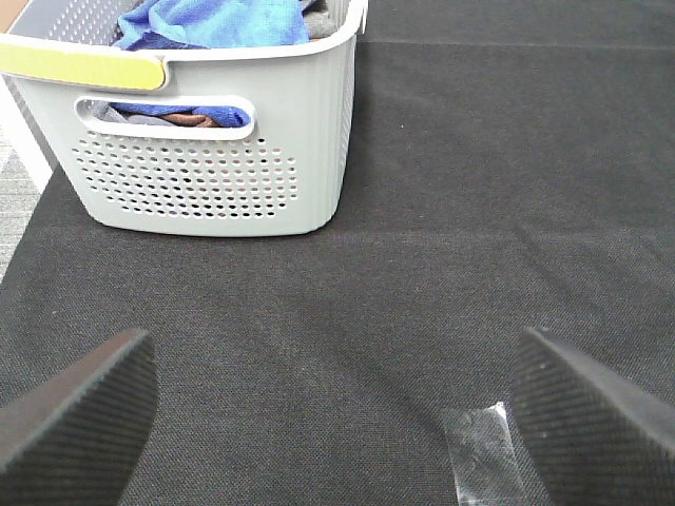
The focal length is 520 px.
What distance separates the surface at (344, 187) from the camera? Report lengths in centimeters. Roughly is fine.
roughly 52 centimeters
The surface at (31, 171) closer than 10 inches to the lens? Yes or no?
no
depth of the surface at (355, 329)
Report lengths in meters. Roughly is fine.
roughly 0.41 meters
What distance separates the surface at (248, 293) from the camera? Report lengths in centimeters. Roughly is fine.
roughly 43 centimeters
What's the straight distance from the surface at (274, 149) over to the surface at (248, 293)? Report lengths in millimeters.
roughly 125 millimeters
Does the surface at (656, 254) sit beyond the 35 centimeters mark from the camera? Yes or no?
yes
